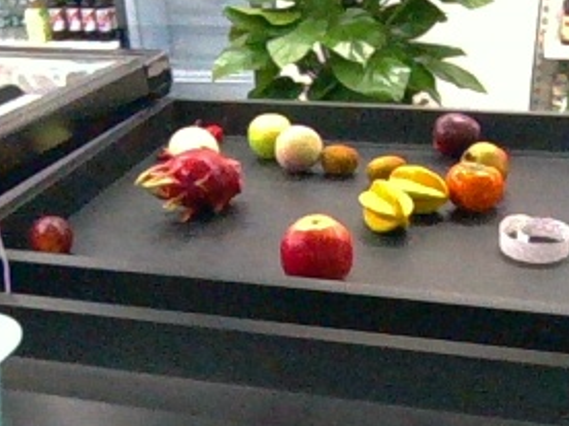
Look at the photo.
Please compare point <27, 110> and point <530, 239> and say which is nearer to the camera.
Point <530, 239>.
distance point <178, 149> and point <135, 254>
Approx. 1 foot.
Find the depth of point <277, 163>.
Approx. 5 feet.
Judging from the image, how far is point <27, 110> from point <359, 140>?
Approx. 2 feet.
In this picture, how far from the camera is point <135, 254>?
Approx. 4 feet.
